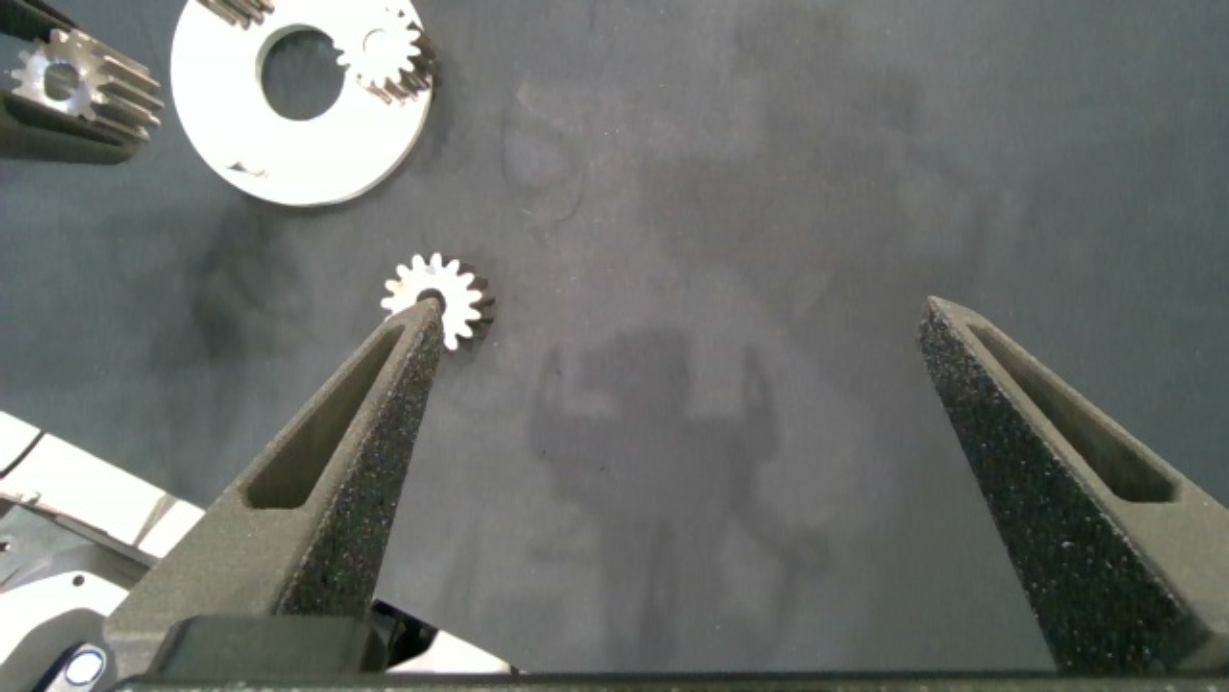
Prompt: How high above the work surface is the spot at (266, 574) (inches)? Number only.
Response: 10.6

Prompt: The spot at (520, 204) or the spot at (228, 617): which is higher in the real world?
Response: spot at (228, 617)

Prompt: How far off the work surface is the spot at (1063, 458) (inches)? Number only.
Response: 9.9

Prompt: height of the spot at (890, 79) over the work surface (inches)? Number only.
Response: 0.0

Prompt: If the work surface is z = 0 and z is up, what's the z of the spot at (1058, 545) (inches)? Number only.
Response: 9.9

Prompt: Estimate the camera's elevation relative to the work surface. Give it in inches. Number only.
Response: 13.3

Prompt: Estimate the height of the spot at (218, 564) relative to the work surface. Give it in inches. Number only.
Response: 10.6

